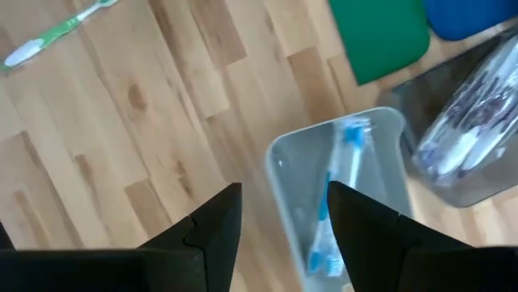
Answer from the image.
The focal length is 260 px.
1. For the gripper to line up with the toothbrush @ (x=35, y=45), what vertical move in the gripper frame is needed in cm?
5.9 cm up
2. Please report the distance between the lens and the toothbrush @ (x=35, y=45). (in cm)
32.9 cm
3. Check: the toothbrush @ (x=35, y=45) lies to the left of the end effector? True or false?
true
